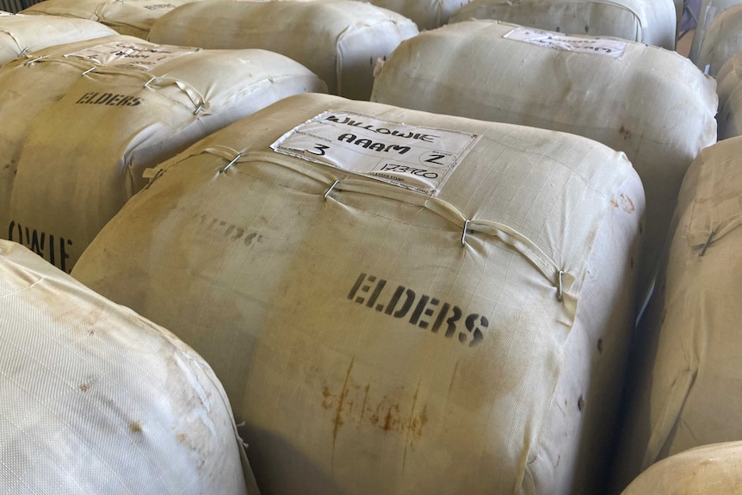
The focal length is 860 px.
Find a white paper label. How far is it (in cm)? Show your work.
Position in the image: (379, 148)
Edges: (275, 141), (461, 158)
Apparent span = √((461 − 275)² + (158 − 141)²) = 187 px
True span ≈ 29.2 cm
Depth = focal length × true span / apparent span = 860 × 29.2 / 187 = 134.3 cm
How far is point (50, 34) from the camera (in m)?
2.138
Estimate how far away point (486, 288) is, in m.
1.132
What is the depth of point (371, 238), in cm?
121.1
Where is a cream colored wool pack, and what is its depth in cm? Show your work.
Position in the image: (567, 95)
Edges: (399, 46), (714, 139)
Apparent span = √((714 − 399)² + (139 − 46)²) = 328 px
True span ≈ 62.3 cm
Depth = focal length × true span / apparent span = 860 × 62.3 / 328 = 163.3 cm
